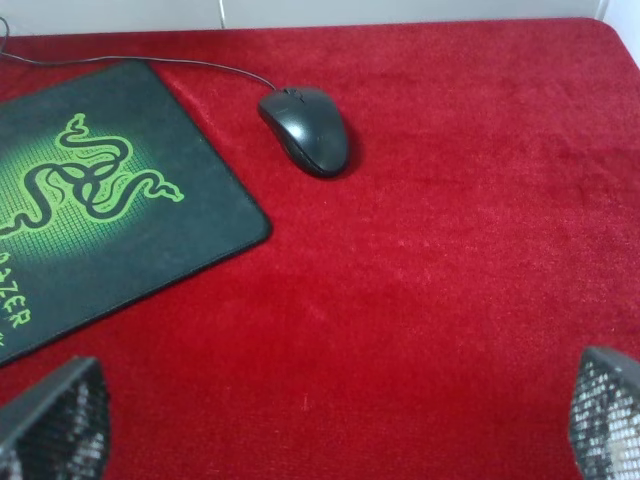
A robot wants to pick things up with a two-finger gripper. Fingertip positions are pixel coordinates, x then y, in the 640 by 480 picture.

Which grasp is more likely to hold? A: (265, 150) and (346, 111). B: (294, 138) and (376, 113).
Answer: A

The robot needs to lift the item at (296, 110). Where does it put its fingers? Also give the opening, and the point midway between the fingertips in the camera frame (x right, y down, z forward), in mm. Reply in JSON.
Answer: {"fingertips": [[268, 148], [347, 120]], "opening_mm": 77, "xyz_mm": [-12, -93, 530]}

